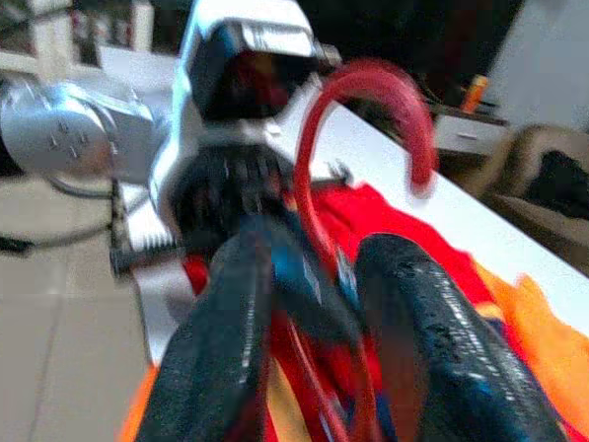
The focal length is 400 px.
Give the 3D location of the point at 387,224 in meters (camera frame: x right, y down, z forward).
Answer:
(0.116, 0.004, 0.506)

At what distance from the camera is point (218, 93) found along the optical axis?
15.4 cm

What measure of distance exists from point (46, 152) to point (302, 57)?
0.177m

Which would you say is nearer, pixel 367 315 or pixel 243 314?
pixel 243 314

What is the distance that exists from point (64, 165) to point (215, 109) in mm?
136

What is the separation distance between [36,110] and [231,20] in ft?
0.516

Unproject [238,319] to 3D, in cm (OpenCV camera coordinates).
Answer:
(-0.9, 1.6, 6.5)

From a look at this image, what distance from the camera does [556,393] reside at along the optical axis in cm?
38.7

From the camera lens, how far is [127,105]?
235 millimetres

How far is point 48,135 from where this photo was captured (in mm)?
231

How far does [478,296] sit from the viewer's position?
0.423 meters

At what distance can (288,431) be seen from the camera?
234 millimetres

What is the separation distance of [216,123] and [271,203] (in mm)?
43

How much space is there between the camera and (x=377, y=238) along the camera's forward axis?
3.66 inches

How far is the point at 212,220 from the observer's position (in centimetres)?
17.9

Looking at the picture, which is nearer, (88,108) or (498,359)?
(498,359)

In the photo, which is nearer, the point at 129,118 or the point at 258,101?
the point at 258,101
